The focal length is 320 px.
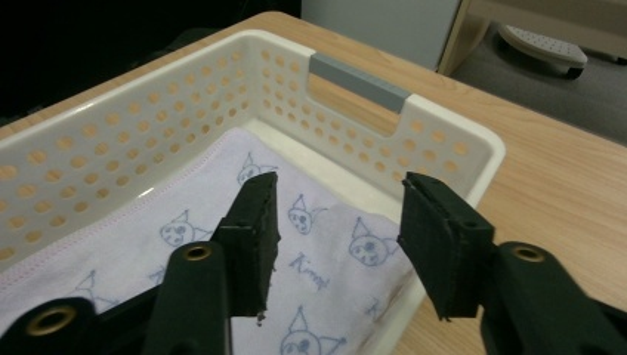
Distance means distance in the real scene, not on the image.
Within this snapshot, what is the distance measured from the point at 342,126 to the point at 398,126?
0.156 ft

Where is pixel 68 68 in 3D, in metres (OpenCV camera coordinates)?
(-0.595, -0.264, 0.777)

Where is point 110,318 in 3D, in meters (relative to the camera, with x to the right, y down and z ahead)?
(-0.037, 0.026, 0.059)

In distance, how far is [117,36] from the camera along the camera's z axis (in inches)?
32.93

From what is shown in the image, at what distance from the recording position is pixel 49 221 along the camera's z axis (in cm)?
20.2

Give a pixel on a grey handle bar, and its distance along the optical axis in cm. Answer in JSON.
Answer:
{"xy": [358, 83], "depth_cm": 21.9}

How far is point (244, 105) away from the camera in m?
0.291

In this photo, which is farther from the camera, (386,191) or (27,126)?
(27,126)

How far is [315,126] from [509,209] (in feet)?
0.547

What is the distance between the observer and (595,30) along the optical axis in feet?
3.219

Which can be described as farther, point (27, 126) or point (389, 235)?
point (27, 126)

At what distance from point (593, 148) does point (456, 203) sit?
1.045ft

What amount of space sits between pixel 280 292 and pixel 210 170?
0.337 feet

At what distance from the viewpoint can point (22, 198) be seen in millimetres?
185

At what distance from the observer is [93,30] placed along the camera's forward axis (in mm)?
785

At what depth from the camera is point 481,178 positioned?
160 millimetres

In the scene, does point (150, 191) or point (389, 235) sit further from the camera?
point (150, 191)

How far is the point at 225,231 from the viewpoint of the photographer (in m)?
0.072
